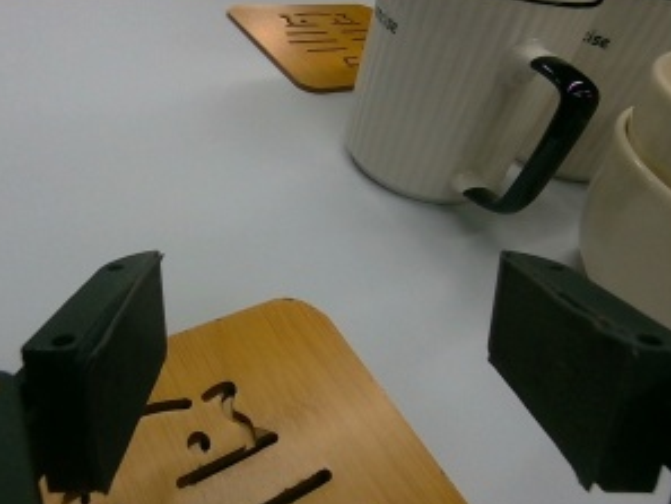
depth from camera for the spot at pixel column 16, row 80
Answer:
249 mm from the camera.
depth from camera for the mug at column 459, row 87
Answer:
199 mm from the camera.
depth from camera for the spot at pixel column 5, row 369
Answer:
137 mm from the camera.
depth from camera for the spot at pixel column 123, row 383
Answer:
73 mm from the camera.
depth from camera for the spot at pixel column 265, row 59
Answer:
329 mm from the camera.
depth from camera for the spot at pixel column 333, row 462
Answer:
133 mm from the camera.
